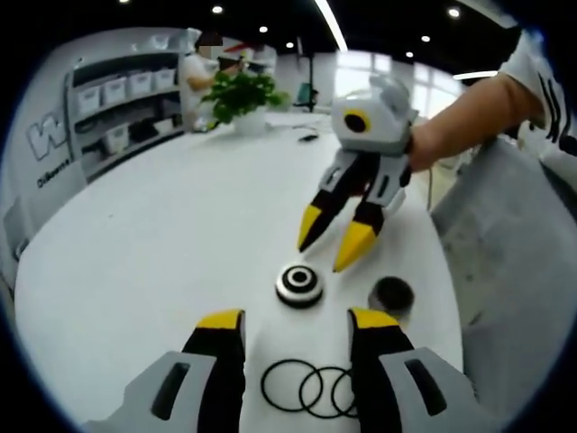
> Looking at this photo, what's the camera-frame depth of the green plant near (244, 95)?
Depth: 24 inches.
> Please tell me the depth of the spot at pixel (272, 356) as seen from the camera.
I'd estimate 5 inches.
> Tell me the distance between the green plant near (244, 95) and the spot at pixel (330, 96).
roughly 180 inches
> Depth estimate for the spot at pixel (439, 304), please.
It's 6 inches away.
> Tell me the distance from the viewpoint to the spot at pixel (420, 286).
It's roughly 6 inches from the lens.
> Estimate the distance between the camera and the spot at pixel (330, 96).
The camera is 162 inches from the spot at pixel (330, 96).
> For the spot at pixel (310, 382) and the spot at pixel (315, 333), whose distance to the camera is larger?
The spot at pixel (315, 333), it's more distant.
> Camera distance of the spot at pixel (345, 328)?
Depth: 5 inches.
